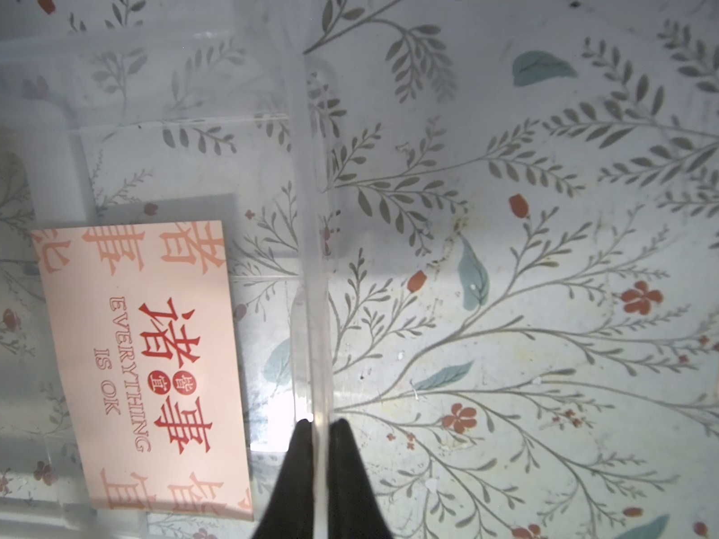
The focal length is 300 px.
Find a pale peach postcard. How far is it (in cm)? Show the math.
Position in the image: (134, 281)
Edge pixels: (126, 225), (156, 510)
Apparent span = √((156 − 126)² + (510 − 225)²) = 287 px
Physical span ≈ 15.4 cm
Distance = focal length × physical span ÷ apparent span = 300 × 15.4 ÷ 287 = 16.1 cm
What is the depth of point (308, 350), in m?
0.147
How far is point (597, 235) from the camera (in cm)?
12.5
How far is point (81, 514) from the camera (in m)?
0.183
